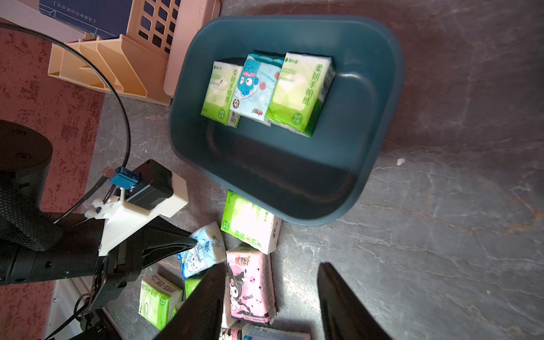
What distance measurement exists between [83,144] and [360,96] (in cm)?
70.1

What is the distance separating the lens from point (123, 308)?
384 mm

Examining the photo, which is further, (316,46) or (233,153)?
(233,153)

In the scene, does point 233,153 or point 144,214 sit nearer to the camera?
point 144,214

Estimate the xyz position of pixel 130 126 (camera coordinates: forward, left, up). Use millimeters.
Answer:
(422, 305, 82)

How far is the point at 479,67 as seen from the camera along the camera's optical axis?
162 millimetres

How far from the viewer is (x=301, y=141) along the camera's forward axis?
227mm

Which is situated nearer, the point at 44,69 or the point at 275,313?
the point at 275,313

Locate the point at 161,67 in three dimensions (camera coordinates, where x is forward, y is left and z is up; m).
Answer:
(0.323, 0.181, 0.156)

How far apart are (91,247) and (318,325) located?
244 mm

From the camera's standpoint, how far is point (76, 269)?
0.179 metres

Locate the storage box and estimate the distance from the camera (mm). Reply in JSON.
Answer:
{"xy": [265, 164], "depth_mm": 249}

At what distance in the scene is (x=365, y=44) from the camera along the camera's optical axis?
0.530ft

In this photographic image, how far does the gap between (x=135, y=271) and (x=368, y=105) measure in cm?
28.4

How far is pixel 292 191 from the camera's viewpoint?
22.4 centimetres

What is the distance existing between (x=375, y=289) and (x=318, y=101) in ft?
0.602

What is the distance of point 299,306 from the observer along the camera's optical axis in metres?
0.220

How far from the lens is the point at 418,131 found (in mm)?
178
